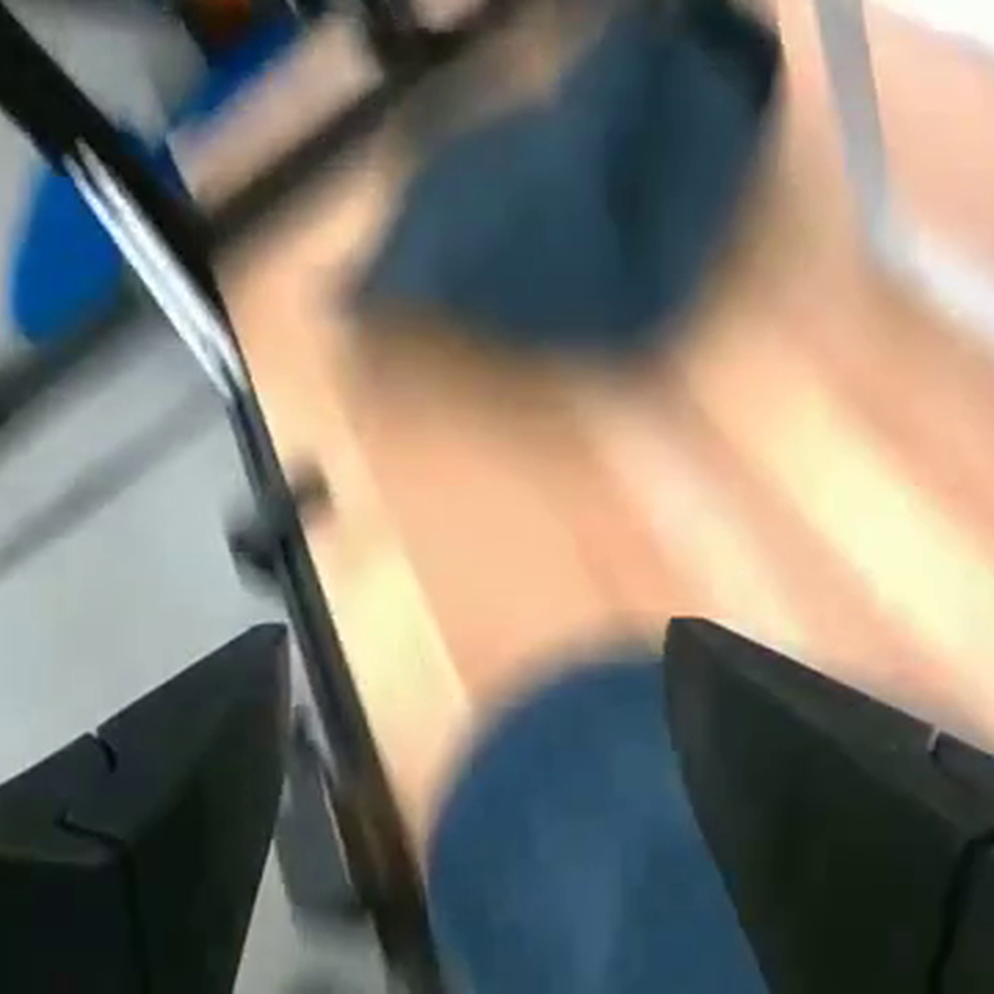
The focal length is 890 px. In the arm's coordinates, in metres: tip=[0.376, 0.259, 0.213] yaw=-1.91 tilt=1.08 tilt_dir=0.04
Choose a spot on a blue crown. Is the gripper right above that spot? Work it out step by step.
Blue crown: at (564, 802)
Going straight down, the gripper lands at: (840, 913)
Error right in the image: about -0.069 m
Error up in the image: about 0.036 m
Image right, in the arm's axes = (cos(yaw), sin(yaw)) = (cos(-1.91), sin(-1.91)) = (-0.333, -0.943)
Image up, in the arm's axes = (-sin(yaw), cos(yaw)) = (0.943, -0.333)
Move = error right * image right + error up * image up = -0.069 * (-0.333, -0.943) + 0.036 * (0.943, -0.333) = (0.057, 0.053) m
Goal = tip + move = (0.376, 0.259) + (0.057, 0.053) = (0.433, 0.312) m
Distance to move = sqrt(0.057^2 + 0.053^2) = 0.078 m
Lined up (within 0.02 m)? 0.078 >= 0.02, so no
